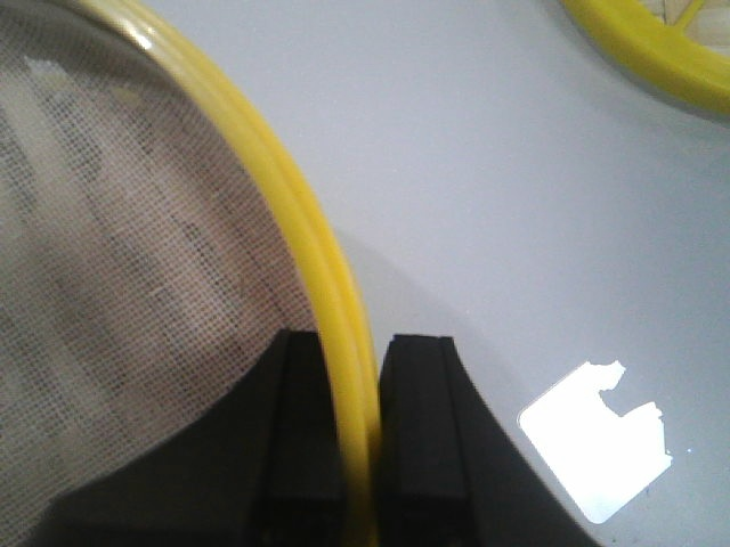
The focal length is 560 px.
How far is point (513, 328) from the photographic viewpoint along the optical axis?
0.783 ft

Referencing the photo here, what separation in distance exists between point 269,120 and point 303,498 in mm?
206

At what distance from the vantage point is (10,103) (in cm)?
16.7

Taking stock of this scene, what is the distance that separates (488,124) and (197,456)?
0.218 meters

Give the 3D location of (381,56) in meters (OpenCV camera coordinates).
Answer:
(0.007, -0.090, 0.263)

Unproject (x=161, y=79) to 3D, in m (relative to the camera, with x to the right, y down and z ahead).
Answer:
(-0.057, -0.047, 0.158)

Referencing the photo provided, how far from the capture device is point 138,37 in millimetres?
103

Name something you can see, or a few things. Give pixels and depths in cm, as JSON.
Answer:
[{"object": "white liner", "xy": [127, 252], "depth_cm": 16.3}]

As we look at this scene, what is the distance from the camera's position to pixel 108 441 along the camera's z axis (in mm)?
160

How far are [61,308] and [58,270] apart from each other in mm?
11

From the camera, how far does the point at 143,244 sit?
16.3 cm

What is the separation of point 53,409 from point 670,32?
0.275 m

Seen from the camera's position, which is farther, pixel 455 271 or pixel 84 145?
pixel 455 271

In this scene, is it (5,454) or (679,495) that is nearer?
(5,454)

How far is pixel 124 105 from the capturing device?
0.163 metres

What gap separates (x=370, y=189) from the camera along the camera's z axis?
249 mm

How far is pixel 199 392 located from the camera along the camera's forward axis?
159 millimetres
